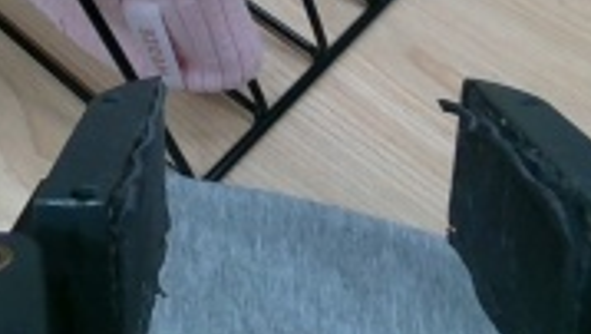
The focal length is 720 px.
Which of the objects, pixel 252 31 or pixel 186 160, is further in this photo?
pixel 186 160

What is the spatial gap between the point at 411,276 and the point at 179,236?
6.7cm

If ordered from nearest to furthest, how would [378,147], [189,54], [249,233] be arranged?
1. [189,54]
2. [249,233]
3. [378,147]

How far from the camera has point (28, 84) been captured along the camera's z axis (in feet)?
0.760

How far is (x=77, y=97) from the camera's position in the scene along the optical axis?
0.231 meters

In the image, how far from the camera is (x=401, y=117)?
237 millimetres

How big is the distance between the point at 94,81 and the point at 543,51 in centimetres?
15.4

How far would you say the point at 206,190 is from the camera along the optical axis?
21.0cm

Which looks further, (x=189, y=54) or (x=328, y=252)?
(x=328, y=252)

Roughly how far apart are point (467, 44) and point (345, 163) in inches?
2.51

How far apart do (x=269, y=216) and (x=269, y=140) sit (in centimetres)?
3.0

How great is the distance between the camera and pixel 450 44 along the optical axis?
0.819 feet

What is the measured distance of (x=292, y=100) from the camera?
235 mm

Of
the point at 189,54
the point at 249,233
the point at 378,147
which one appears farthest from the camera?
the point at 378,147

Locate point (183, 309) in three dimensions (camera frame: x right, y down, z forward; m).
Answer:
(-0.031, 0.039, 0.203)

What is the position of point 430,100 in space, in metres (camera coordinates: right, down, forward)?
(0.045, -0.022, 0.240)

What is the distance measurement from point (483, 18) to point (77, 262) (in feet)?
0.710

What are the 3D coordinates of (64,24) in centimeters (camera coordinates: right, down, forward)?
(-6.9, -4.2, 20.8)

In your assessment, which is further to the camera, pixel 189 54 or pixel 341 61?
pixel 341 61

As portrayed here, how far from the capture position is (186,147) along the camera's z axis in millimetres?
227

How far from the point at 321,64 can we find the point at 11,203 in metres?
0.109

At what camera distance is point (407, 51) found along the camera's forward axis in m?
0.247

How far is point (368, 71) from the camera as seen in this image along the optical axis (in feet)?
0.799
